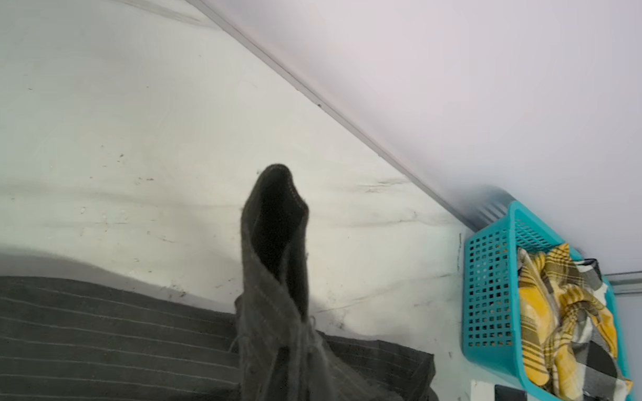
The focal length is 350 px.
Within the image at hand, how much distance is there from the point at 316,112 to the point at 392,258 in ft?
0.769

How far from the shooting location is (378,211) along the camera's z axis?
1.811 ft

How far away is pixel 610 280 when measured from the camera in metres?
0.746

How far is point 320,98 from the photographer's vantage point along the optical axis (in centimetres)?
53.9

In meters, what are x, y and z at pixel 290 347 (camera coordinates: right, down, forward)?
(-0.008, 0.034, 0.092)

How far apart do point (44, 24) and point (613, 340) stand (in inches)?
37.21

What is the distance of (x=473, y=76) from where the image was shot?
461mm

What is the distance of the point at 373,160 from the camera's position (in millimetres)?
575

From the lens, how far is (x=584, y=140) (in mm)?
501

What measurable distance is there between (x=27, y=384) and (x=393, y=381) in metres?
0.385

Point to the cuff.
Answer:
(274, 207)

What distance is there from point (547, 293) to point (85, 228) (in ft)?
2.027

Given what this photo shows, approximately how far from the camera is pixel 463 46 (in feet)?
1.411

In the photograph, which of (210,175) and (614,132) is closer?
(210,175)

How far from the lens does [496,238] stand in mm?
593

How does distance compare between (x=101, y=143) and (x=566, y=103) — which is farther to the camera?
(x=566, y=103)

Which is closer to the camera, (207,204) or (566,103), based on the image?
(207,204)

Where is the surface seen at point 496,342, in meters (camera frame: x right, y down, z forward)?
(0.243, 0.182, 0.528)
